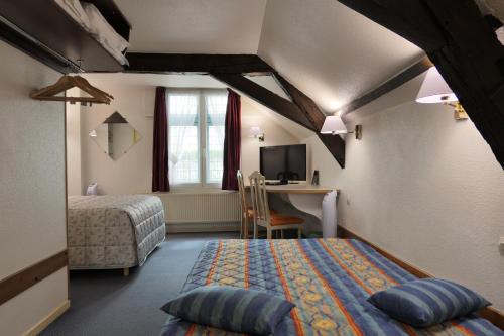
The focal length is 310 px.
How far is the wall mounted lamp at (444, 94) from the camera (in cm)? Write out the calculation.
Edges: (416, 95), (468, 118)
True span ~ 26.0 cm
Span in pixels = sqrt((468 - 416)**2 + (118 - 95)**2) = 57 px
Distance = focal length * true span / span in pixels = 310 * 26.0 / 57 = 141.4 cm
